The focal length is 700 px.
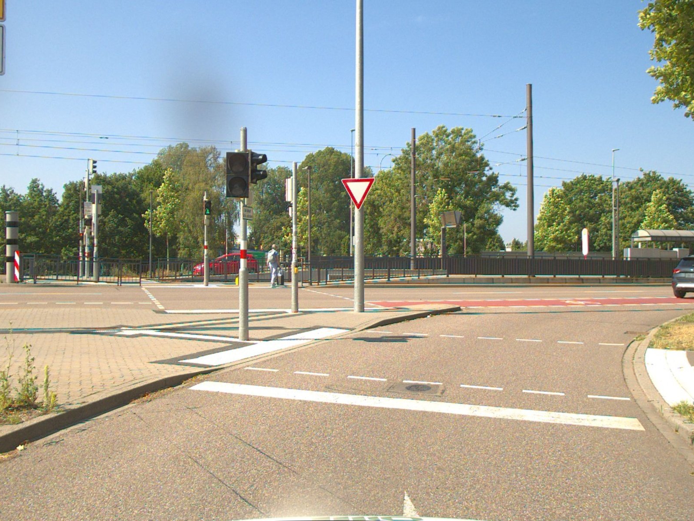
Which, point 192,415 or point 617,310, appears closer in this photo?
point 192,415

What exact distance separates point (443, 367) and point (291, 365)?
209 centimetres

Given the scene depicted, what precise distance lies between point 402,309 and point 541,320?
3.41m

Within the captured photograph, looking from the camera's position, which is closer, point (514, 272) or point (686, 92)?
point (686, 92)

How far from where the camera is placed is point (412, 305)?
19.2 m

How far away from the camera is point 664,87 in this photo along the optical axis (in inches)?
547

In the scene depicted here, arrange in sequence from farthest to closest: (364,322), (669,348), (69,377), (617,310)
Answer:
(617,310) → (364,322) → (669,348) → (69,377)

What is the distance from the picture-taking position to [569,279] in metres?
33.0

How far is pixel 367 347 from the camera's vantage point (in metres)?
11.5

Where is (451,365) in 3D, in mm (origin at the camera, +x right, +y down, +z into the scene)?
(1433, 1375, 9654)

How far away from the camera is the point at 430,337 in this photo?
12907mm

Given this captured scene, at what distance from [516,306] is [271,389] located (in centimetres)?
1339

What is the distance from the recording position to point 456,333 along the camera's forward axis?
1368cm

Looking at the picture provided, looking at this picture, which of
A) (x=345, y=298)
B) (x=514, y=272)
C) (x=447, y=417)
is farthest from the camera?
(x=514, y=272)

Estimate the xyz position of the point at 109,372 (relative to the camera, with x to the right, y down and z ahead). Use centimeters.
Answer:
(-277, 124, 810)

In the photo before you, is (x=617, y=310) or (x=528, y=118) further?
(x=528, y=118)

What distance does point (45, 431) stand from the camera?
226 inches

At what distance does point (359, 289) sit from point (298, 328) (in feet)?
41.0

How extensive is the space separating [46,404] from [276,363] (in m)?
3.78

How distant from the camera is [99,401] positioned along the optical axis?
661 cm

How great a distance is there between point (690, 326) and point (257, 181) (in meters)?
9.11

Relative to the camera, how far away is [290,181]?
1735 cm

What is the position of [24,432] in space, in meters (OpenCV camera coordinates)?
(-2.56, 1.30, 5.50)
